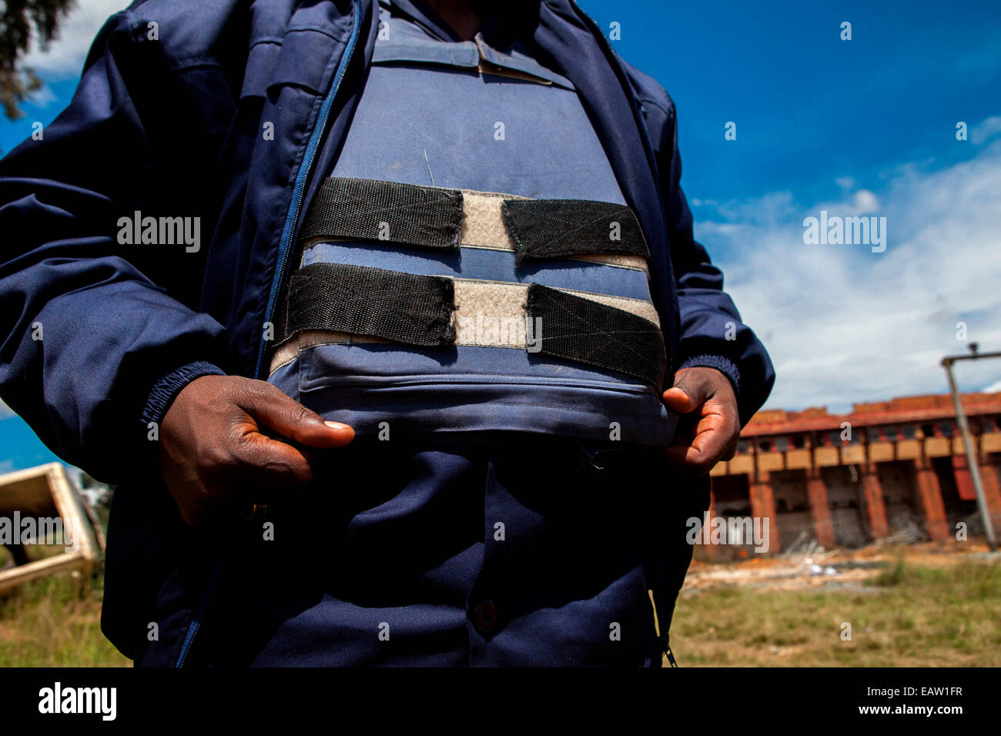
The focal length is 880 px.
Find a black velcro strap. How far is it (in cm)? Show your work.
Location: (373, 303)
Edge pixels: (289, 293), (450, 313)
Size in pixels = √((450 - 289)² + (313 - 293)²) = 162 px
True size ≈ 13.6 cm
Depth = focal length · true size / size in pixels = 880 · 13.6 / 162 = 73.9 cm
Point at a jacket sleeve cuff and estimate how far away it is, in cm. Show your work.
Location: (174, 389)
Edge pixels: (142, 415), (210, 362)
Size in pixels = √((210 - 142)² + (415 - 362)²) = 86 px
True size ≈ 6.8 cm
Depth = focal length · true size / size in pixels = 880 · 6.8 / 86 = 69.6 cm
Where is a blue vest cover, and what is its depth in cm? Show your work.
Location: (470, 262)
Edge pixels: (383, 9), (530, 429)
Size in pixels = √((530 - 383)² + (429 - 9)²) = 445 px
True size ≈ 39.2 cm
Depth = focal length · true size / size in pixels = 880 · 39.2 / 445 = 77.5 cm
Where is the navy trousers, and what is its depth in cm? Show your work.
Location: (446, 560)
Edge pixels: (213, 592), (646, 532)
Size in pixels = √((646 - 213)² + (592 - 532)²) = 437 px
True size ≈ 35.8 cm
Depth = focal length · true size / size in pixels = 880 · 35.8 / 437 = 72.1 cm
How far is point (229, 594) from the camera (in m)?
0.722
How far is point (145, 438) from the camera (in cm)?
69.8
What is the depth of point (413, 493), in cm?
71.3
